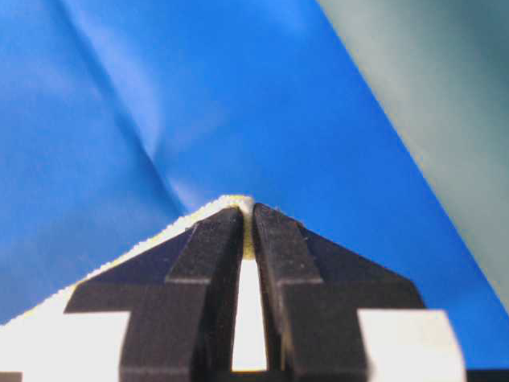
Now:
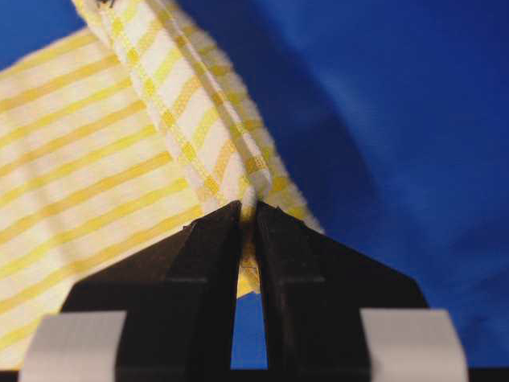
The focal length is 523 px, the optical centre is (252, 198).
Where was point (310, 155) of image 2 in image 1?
hidden
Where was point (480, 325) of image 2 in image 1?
out of view
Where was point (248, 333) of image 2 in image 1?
out of view
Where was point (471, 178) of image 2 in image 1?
hidden
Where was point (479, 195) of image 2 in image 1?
hidden
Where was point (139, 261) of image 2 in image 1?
on the gripper
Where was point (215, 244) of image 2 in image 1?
on the gripper
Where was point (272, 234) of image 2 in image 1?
on the gripper
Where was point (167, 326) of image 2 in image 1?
on the gripper
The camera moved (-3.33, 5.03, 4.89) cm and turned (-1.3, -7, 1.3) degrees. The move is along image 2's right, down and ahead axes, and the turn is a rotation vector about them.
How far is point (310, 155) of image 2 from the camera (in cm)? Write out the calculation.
Same point in image 1: hidden, so can't triangulate
Estimated depth ≈ 21.1 cm
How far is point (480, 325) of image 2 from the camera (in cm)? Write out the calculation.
Same point in image 1: out of view, so can't triangulate
Estimated depth ≈ 19.3 cm
